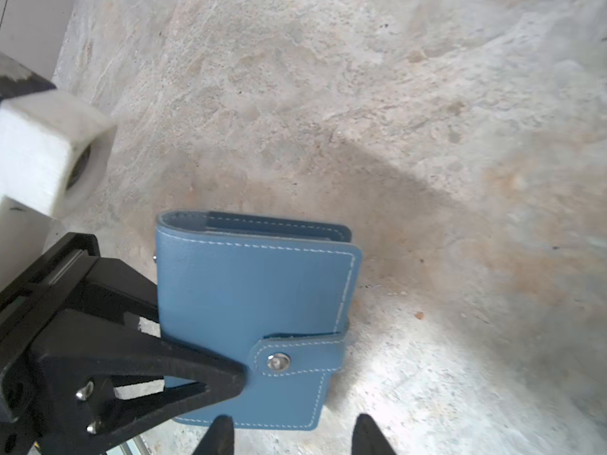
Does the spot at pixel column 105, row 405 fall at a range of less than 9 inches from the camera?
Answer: yes
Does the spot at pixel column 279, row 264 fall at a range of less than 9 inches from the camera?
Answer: yes
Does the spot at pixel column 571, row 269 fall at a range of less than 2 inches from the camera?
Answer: no
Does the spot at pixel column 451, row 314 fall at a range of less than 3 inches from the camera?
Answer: no
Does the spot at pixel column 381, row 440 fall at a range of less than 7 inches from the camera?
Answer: yes
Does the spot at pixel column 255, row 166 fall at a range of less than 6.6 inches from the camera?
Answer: no
